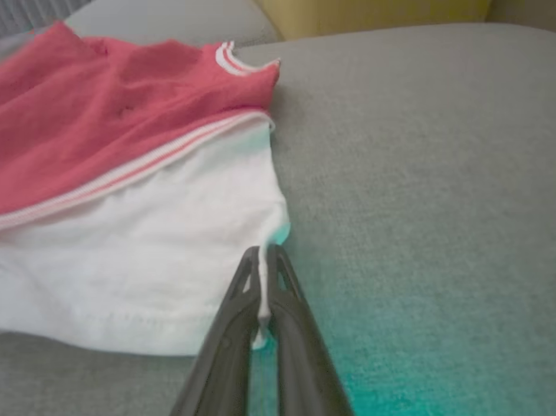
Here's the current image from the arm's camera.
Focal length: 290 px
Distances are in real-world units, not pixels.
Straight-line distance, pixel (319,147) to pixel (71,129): 14.5 centimetres.
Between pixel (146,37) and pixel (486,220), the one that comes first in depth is pixel (486,220).
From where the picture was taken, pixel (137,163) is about 14.7 centimetres away.
